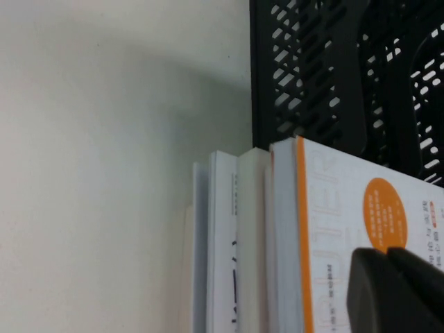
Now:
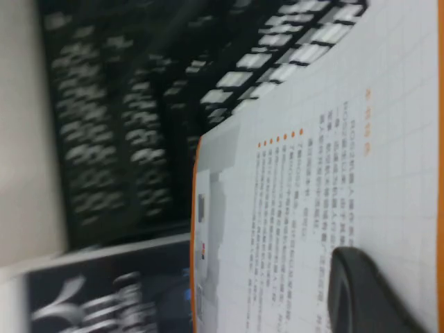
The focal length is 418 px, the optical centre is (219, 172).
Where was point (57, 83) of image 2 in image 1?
[270, 32]
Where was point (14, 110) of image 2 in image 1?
[224, 53]
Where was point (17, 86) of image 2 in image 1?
[230, 33]
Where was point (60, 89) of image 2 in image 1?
[272, 38]
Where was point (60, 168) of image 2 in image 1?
[256, 117]
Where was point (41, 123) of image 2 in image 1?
[244, 73]
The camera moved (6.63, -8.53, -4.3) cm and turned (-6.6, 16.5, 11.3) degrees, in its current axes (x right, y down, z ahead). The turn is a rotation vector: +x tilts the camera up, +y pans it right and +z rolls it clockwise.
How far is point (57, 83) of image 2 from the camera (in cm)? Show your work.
Same point in image 1: (270, 32)
Lens distortion: small
Without the rotation = (270, 32) rotated by (6.6, -16.5, -11.3) degrees = (113, -22)
Disparity in y = -22 - 83 = -105 px
Pixels from centre = -22 - 172 = -194 px
Depth = (focal length · move down - pixels from centre · move ahead) / disparity = (418 · (-8.53) - (-194) · (-4.3)) / (-105) = (-3565.54 - 834.2) / (-105) = -4399.74 / (-105) = 41.9 cm
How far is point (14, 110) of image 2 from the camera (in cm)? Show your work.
Same point in image 1: (224, 53)
Lens distortion: small
Without the rotation = (224, 53) rotated by (6.6, -16.5, -11.3) degrees = (68, 6)
Disparity in y = 6 - 110 = -104 px
Pixels from centre = 6 - 172 = -166 px
Depth = (focal length · move down - pixels from centre · move ahead) / disparity = (418 · (-8.53) - (-166) · (-4.3)) / (-104) = (-3565.54 - 713.8) / (-104) = -4279.34 / (-104) = 41.1 cm
